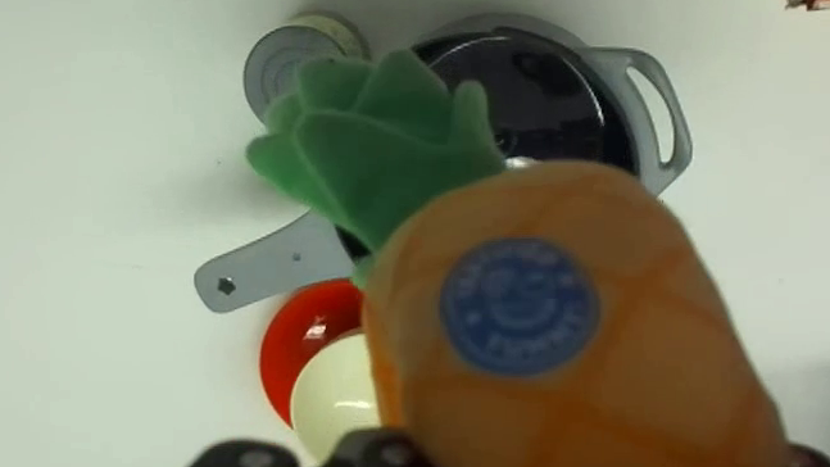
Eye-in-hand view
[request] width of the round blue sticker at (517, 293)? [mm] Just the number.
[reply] 21
